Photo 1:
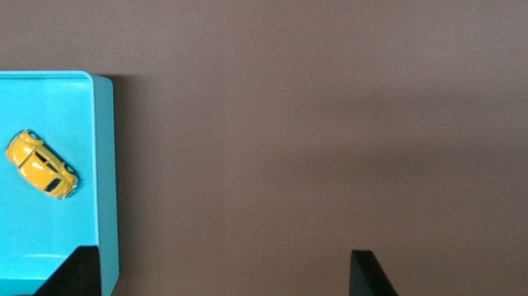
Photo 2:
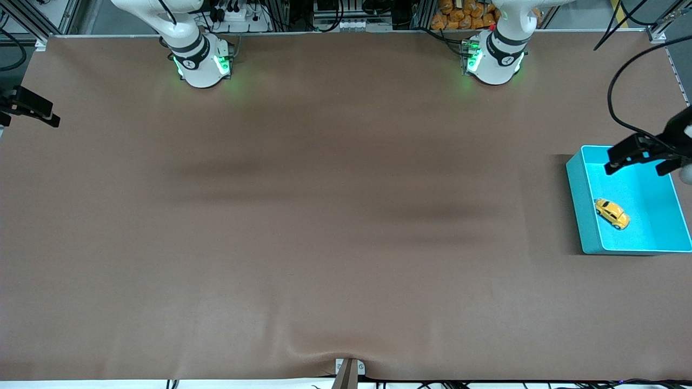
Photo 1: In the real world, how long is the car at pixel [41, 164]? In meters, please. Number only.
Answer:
0.11
